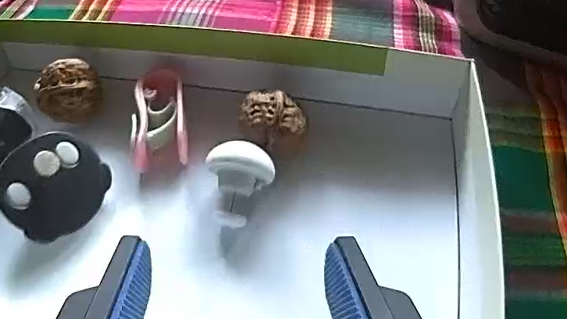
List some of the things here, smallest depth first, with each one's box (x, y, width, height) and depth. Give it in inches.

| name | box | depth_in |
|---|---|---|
| white mushroom-shaped object | [205, 140, 71, 88] | 6.7 |
| walnut | [239, 90, 69, 64] | 7.1 |
| walnut | [34, 58, 68, 66] | 7.9 |
| pink plastic clip | [130, 69, 58, 105] | 8.1 |

